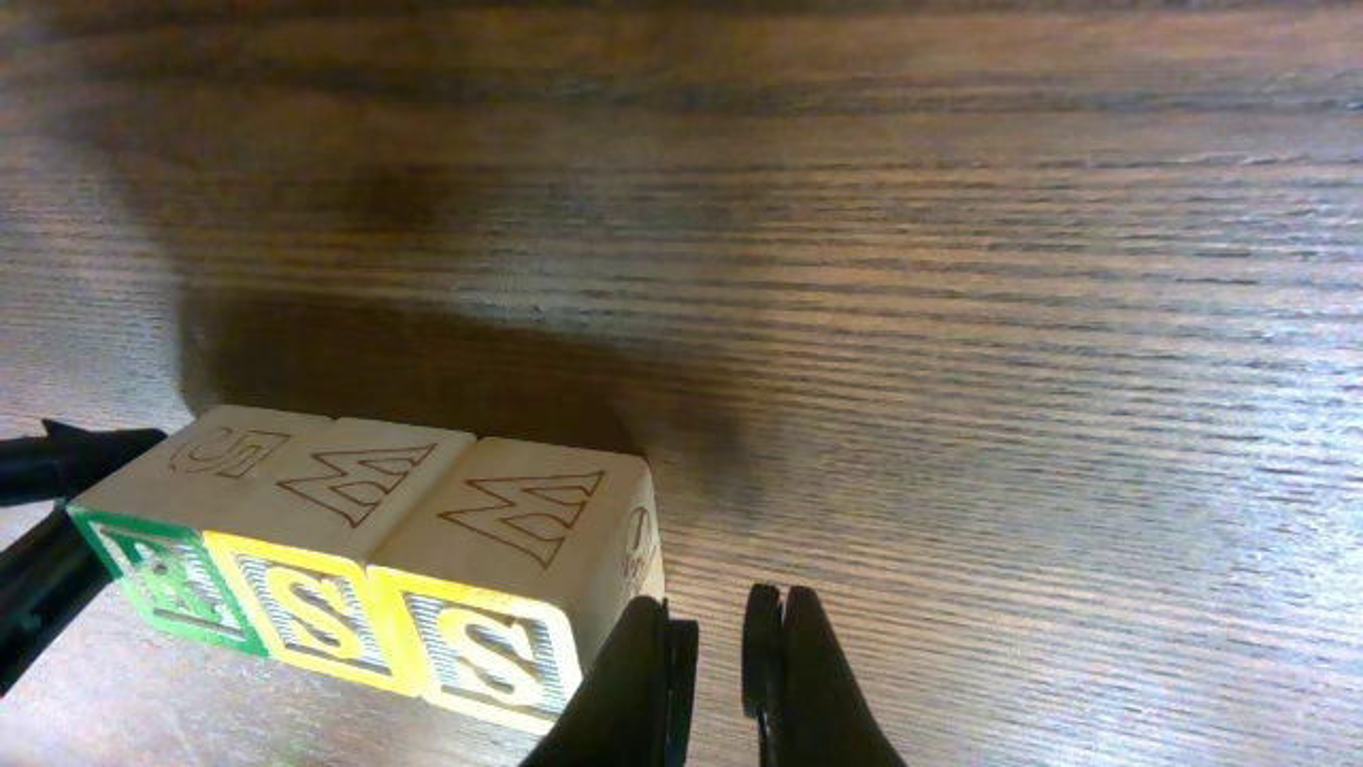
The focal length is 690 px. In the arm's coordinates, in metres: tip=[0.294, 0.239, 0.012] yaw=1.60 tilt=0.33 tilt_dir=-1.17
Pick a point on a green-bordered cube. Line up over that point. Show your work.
Green-bordered cube: at (154, 555)
Where the gripper would land: (713, 533)
Gap right in the image ~ -0.082 m
Gap up in the image ~ -0.001 m
Image right, in the arm's axes = (cos(yaw), sin(yaw)) = (cos(1.60), sin(1.60)) = (-0.029, 1.000)
Image up, in the arm's axes = (-sin(yaw), cos(yaw)) = (-1.000, -0.029)
Move = gap right * image right + gap up * image up = -0.082 * (-0.029, 1.000) + (-0.001) * (-1.000, -0.029) = (0.003, -0.082) m
Goal = tip + move = (0.294, 0.239) + (0.003, -0.082) = (0.297, 0.157) m
Length of the move = sqrt(0.003**2 + (-0.082)**2) = 0.082 m
Lined up to begin with (within 0.02 m)? 0.082 >= 0.02, so no
